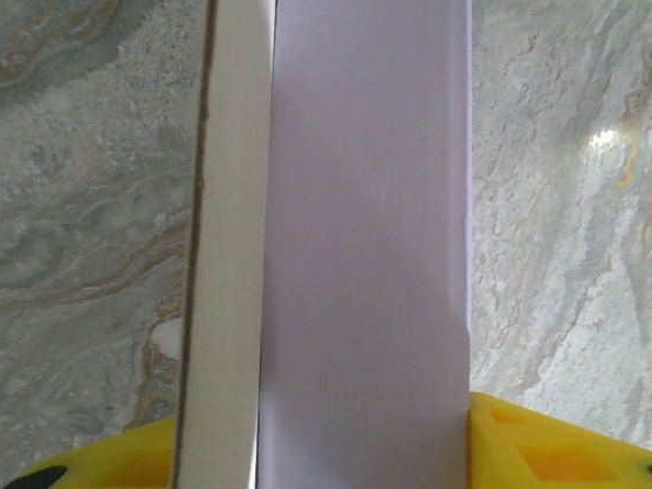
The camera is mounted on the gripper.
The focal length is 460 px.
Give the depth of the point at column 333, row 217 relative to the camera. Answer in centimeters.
It's 7.7cm away.
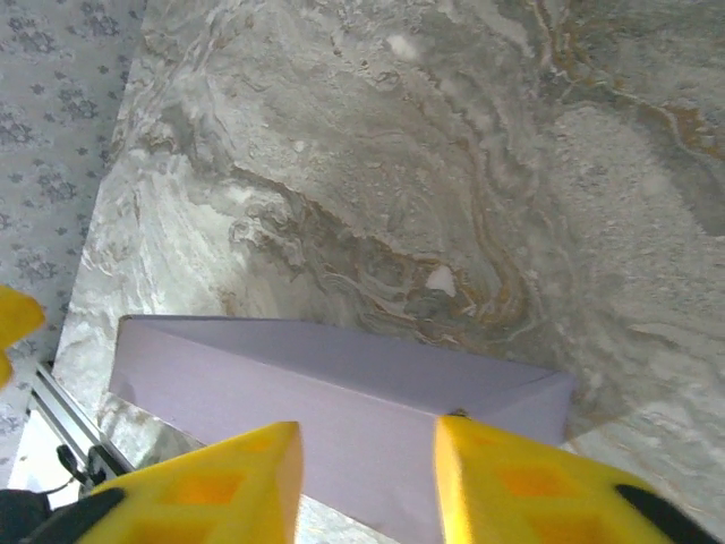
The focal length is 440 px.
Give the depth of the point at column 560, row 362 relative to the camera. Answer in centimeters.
It's 24.1cm away.
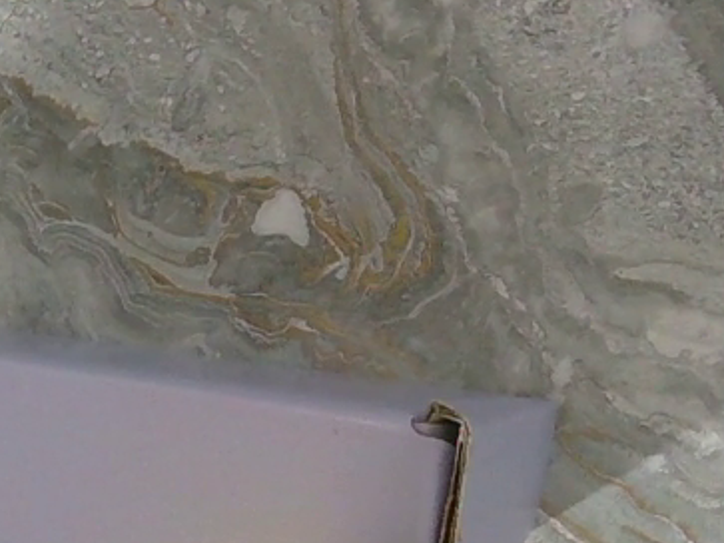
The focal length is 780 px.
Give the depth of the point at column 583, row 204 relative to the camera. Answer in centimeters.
It's 23.6cm away.
